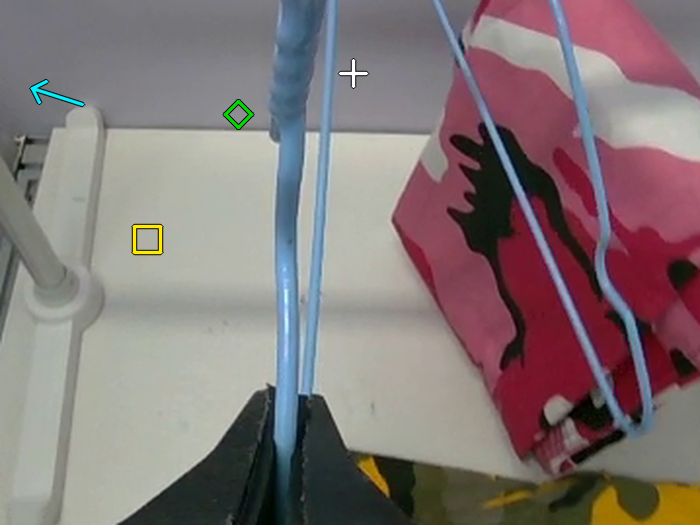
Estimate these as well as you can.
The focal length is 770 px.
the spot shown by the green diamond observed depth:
0.694 m.
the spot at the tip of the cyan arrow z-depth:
0.670 m.
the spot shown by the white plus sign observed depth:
0.653 m.
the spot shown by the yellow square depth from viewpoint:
0.647 m.
